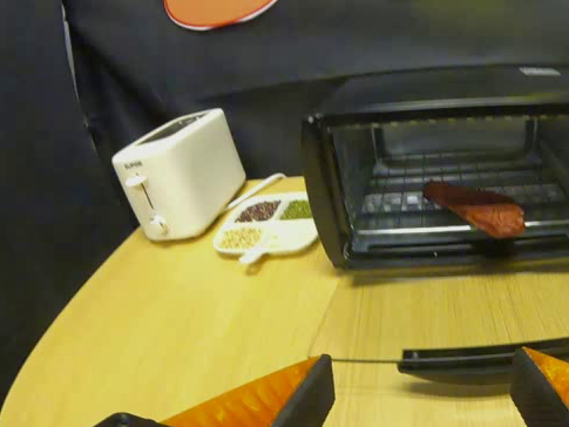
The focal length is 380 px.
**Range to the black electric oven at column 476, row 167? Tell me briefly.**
I'd say 43.4 centimeters.

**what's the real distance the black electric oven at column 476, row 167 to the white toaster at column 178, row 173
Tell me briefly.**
They're about 39.8 centimeters apart.

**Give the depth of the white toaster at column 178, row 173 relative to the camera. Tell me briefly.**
I'd estimate 49.5 centimeters.

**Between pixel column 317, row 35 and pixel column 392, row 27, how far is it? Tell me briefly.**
They're about 13.1 centimeters apart.

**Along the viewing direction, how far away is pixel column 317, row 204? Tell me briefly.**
Depth: 35.6 centimeters.

